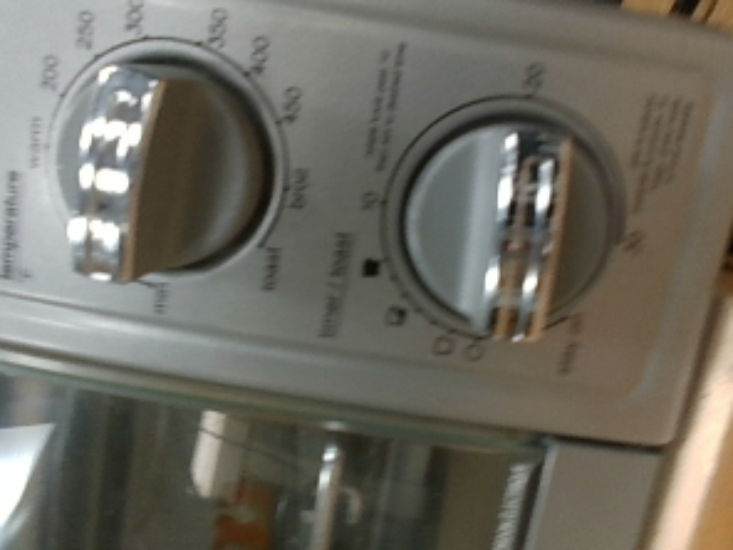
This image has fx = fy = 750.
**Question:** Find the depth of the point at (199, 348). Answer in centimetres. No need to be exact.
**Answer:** 14 centimetres

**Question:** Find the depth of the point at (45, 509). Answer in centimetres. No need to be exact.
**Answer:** 16 centimetres

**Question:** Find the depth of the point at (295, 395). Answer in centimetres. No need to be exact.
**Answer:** 15 centimetres

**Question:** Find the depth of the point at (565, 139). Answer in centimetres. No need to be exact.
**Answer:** 12 centimetres

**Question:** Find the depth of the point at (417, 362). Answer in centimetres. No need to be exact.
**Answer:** 14 centimetres

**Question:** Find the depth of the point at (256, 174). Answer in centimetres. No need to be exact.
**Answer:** 13 centimetres

